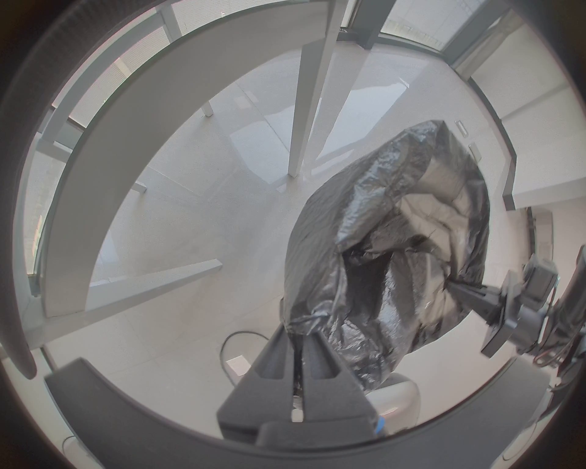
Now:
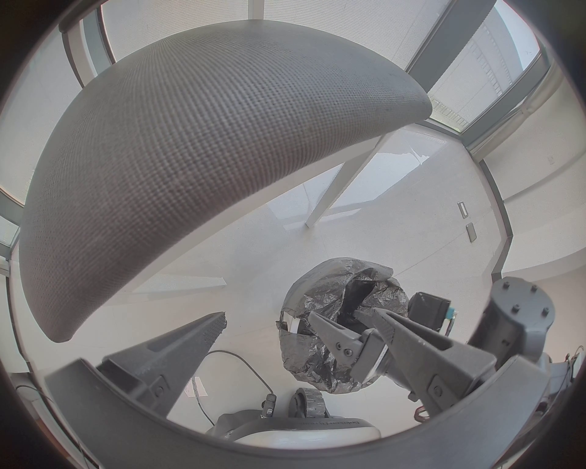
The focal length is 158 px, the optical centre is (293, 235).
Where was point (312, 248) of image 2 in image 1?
[304, 199]
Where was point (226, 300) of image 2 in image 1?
[227, 281]
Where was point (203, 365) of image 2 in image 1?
[227, 350]
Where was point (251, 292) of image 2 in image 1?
[250, 264]
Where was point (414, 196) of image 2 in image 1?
[407, 121]
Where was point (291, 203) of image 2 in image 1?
[267, 157]
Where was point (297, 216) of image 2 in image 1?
[278, 169]
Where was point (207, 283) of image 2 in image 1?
[192, 270]
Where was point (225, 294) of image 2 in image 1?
[224, 275]
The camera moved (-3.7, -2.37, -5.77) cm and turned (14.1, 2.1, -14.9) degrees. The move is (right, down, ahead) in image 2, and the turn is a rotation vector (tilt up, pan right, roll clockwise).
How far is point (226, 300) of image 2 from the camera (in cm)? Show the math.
Same point in image 1: (227, 281)
Lens distortion: too large to triangulate
Depth ≈ 41.6 cm
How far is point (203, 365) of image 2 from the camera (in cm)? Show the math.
Same point in image 1: (227, 350)
Lens distortion: too large to triangulate
Depth ≈ 35.7 cm
